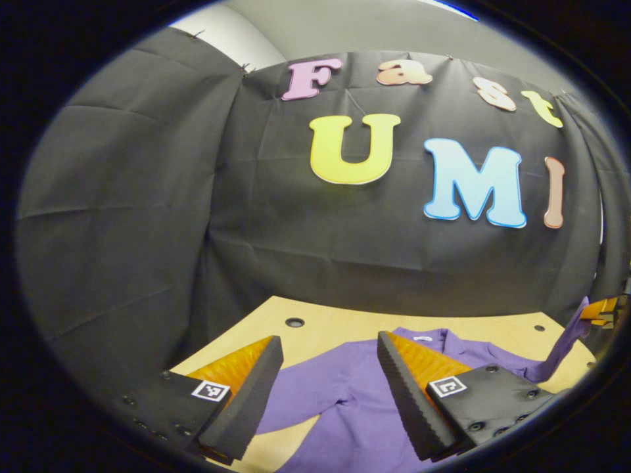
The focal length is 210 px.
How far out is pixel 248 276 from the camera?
941 millimetres

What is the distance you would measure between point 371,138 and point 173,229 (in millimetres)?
983

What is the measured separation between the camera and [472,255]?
573 mm

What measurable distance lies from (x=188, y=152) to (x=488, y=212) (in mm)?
1330

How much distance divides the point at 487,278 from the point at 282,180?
926mm

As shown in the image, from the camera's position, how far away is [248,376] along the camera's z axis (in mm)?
84

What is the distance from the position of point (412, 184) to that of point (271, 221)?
1.919ft

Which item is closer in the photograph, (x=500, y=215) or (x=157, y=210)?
(x=500, y=215)

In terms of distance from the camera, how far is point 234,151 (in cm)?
97.8

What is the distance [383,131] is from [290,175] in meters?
0.43

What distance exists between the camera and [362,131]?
0.75m

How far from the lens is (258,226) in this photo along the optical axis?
90.9 cm

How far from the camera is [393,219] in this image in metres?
0.69

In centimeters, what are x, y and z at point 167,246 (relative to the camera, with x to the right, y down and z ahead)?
(-69.8, 4.9, 80.9)

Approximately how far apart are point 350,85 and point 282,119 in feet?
1.28

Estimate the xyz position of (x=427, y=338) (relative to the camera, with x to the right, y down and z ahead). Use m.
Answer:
(0.330, 0.345, 0.491)

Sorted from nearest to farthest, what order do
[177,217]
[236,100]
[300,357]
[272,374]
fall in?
[272,374] → [300,357] → [177,217] → [236,100]

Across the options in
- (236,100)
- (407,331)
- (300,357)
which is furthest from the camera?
(236,100)

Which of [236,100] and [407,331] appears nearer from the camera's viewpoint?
[407,331]

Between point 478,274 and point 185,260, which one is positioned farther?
point 185,260

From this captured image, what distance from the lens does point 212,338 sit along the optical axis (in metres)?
1.07

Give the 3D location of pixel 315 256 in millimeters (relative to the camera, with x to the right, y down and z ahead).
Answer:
(1, 88, 810)

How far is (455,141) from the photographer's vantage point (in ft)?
1.89
